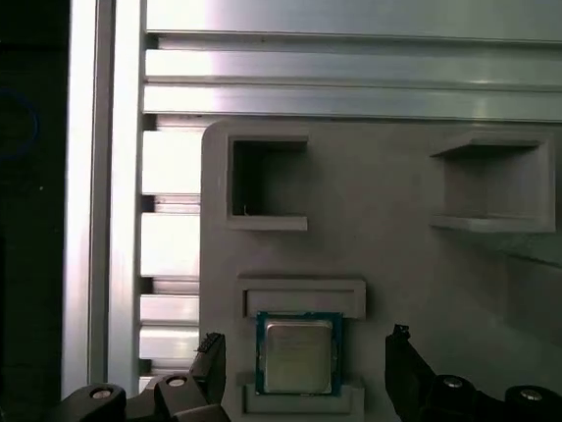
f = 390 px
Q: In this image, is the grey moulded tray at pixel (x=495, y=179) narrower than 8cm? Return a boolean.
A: true
